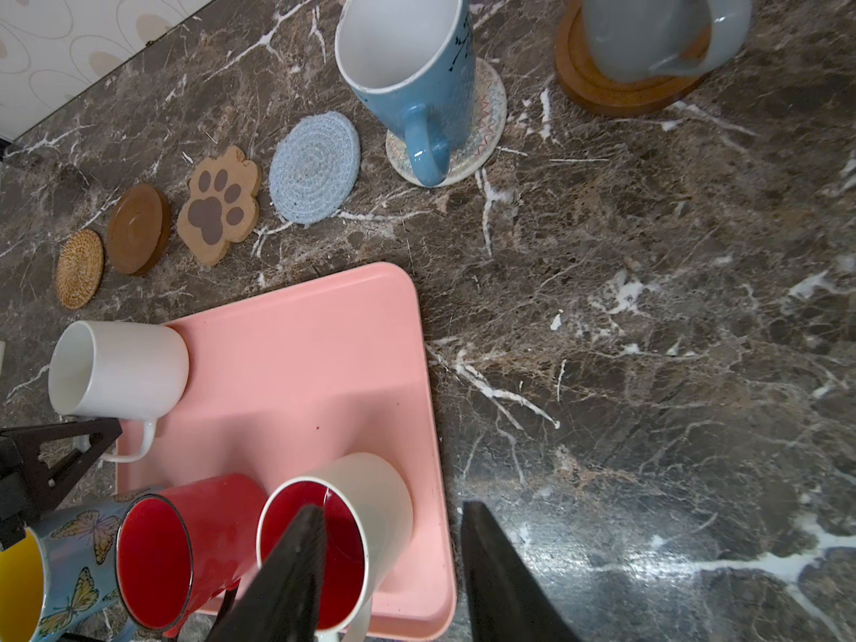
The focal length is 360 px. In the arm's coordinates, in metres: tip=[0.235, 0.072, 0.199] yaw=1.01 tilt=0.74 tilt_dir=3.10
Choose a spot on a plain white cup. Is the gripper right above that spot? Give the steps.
Plain white cup: at (119, 369)
Where the gripper would land: (496, 430)
Error right in the picture ~ -0.321 m
Error up in the picture ~ 0.044 m
Picture right, in the arm's axes = (cos(yaw), sin(yaw)) = (cos(1.01), sin(1.01)) = (0.532, 0.847)
Picture up, in the arm's axes = (-sin(yaw), cos(yaw)) = (-0.847, 0.532)
Move = error right * picture right + error up * picture up = -0.321 * (0.532, 0.847) + 0.044 * (-0.847, 0.532) = (-0.208, -0.248) m
New position = tip + move = (0.235, 0.072) + (-0.208, -0.248) = (0.027, -0.176) m
Distance to move = sqrt((-0.208)**2 + (-0.248)**2) = 0.324 m
Lined up (within 0.02 m)? 0.324 >= 0.02, so no
